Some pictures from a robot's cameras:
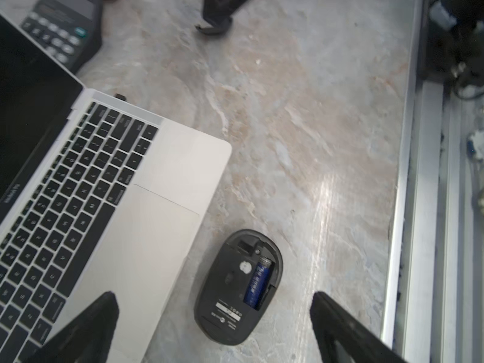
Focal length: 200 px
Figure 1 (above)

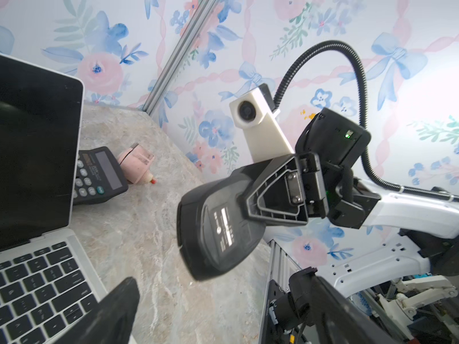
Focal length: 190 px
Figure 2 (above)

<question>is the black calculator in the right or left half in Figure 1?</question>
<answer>Left.</answer>
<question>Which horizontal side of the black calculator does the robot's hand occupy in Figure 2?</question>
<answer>Right.</answer>
